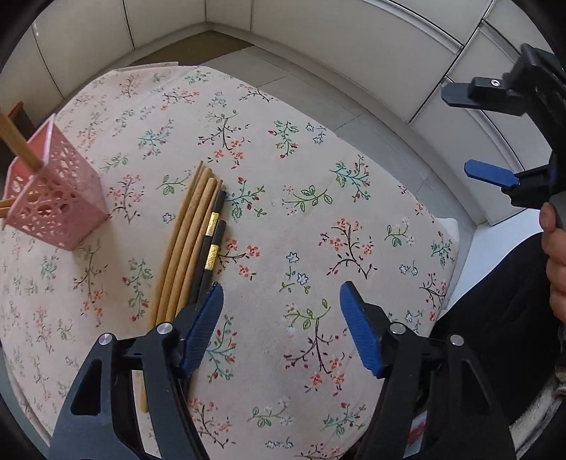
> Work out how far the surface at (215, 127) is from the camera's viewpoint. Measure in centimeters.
It's 20.6 cm away.
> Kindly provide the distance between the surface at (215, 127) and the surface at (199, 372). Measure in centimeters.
Roughly 23.1 cm.
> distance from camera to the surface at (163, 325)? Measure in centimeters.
7.3 cm or so.
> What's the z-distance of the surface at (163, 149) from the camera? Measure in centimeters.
Depth: 19.1 cm.
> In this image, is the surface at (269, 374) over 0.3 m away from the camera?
nope
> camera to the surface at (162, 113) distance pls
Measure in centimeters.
Roughly 20.7 cm from the viewpoint.
